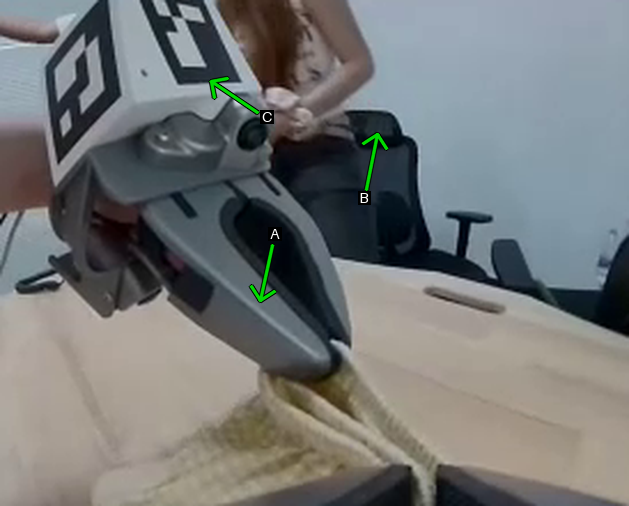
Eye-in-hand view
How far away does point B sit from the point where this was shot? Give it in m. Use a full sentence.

Seen from the camera, point B lies at a depth of 1.565 m.

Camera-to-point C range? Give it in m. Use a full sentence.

The camera is separated from point C by 0.156 m.

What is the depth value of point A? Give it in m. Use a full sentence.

The camera's distance to point A comes out to 0.145 m.

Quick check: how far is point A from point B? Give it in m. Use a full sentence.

The actual distance between point A and point B is close to 1.558 m.

